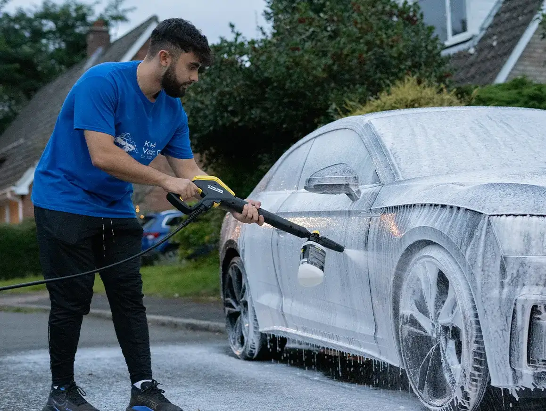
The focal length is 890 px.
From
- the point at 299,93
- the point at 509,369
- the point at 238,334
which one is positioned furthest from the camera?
the point at 299,93

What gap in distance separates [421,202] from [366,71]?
7.62 meters

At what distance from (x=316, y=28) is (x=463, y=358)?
8.88 meters

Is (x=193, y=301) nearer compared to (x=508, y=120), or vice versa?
(x=508, y=120)

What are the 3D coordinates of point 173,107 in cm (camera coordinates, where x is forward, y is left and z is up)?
(457, 51, 50)

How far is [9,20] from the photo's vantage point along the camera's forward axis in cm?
4316

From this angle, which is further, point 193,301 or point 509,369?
point 193,301

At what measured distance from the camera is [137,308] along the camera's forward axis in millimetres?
4512

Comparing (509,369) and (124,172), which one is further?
(124,172)

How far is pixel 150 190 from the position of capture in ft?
88.0

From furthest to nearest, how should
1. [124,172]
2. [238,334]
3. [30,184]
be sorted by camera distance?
1. [30,184]
2. [238,334]
3. [124,172]

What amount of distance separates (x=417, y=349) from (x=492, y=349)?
634 millimetres

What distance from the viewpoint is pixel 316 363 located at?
6.41 meters

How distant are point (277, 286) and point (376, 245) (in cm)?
145

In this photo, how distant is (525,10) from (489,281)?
12.3m

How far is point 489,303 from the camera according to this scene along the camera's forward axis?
3.50m

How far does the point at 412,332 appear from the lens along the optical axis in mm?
4109

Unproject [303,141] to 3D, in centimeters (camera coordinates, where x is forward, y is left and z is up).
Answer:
(610, -21, 44)

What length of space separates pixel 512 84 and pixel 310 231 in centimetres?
557

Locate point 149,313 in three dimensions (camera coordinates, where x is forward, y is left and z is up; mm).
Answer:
(10578, 1459, -1275)

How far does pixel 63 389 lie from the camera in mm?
4336

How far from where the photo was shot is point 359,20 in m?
11.8

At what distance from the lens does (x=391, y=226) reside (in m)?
4.30
